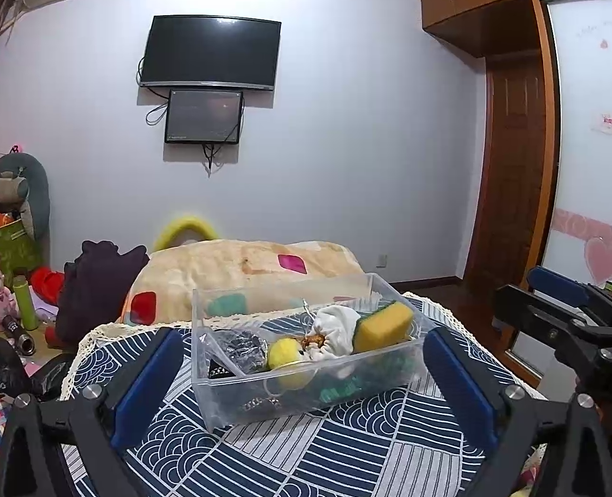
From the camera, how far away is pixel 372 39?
4.904 feet

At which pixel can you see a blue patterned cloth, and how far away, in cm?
(304, 477), 19.0 cm

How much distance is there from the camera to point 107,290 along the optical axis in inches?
24.47

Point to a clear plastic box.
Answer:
(228, 396)

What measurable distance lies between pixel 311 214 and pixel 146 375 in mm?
1671

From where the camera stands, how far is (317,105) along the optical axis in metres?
1.535

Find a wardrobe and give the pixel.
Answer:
[608, 154]

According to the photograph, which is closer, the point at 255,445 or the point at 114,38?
the point at 255,445

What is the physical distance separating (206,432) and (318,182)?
1.573m

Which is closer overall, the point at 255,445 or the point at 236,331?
the point at 255,445

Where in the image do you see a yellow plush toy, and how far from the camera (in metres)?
(285,354), 0.253 metres

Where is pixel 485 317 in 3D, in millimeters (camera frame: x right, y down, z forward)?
(1309, 503, 1793)

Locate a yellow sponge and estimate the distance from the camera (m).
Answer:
(382, 327), 0.260 m

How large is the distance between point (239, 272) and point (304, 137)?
107.2 cm

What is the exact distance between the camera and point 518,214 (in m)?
1.692

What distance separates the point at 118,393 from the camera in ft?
0.221

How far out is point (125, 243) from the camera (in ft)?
4.636

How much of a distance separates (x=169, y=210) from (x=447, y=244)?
2.044m

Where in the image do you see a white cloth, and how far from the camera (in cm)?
[340, 323], 29.6 cm

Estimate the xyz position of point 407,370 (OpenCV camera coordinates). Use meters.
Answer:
(0.110, 0.132, 0.283)

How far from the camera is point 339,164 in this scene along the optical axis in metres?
1.689

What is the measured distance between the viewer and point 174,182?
4.652 ft

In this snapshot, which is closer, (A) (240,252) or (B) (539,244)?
(A) (240,252)
